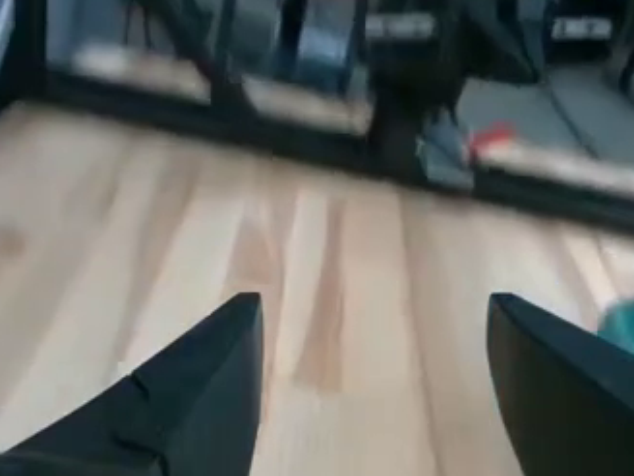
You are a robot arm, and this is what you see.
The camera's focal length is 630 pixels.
Looking at the spot at pixel (x=68, y=362) and the spot at pixel (x=192, y=157), the one further back is the spot at pixel (x=192, y=157).
As for the spot at pixel (x=598, y=173) and the spot at pixel (x=103, y=260), the farther away is the spot at pixel (x=598, y=173).
The camera depth at the spot at pixel (x=134, y=341) is 38.4 centimeters.
The spot at pixel (x=128, y=389) sits 7.0 centimeters from the camera.
The camera sees the spot at pixel (x=420, y=461) at a depth of 35.6 centimeters.
